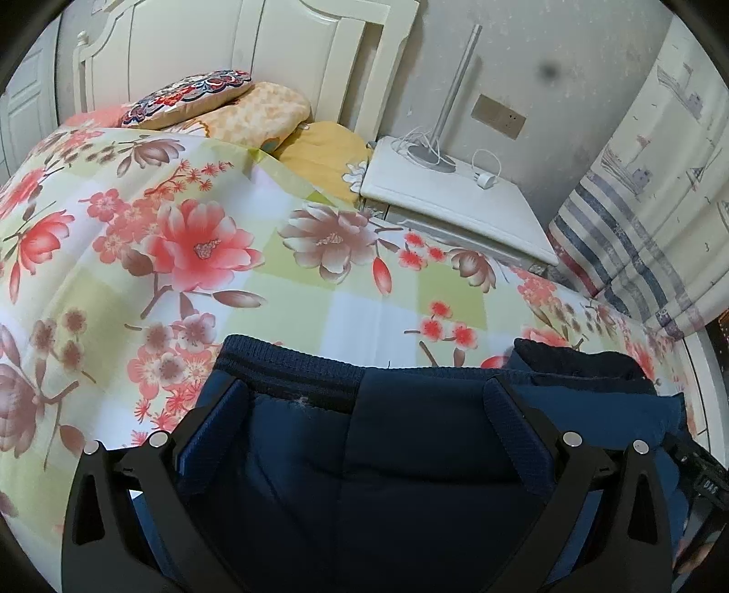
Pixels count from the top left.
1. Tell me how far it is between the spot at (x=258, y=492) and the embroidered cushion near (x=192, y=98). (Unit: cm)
67.4
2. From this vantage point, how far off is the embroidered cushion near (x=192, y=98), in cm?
39.0
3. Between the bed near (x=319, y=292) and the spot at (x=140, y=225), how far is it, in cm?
12.9
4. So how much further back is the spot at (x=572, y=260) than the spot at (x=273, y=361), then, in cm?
48.6
